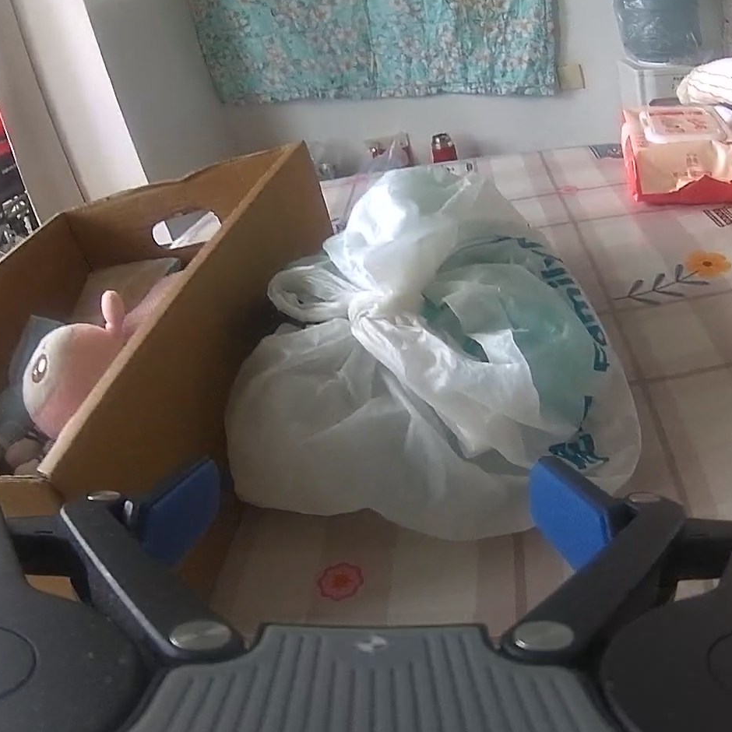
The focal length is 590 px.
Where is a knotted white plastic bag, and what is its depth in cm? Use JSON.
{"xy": [434, 384], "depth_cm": 23.8}
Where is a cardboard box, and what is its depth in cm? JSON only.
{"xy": [177, 368], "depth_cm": 26.1}
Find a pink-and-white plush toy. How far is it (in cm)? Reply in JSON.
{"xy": [65, 372], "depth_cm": 34.7}
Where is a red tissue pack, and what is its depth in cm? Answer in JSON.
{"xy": [688, 162], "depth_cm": 44.7}
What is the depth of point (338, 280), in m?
0.305
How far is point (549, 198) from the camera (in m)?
0.549
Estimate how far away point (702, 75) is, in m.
0.595
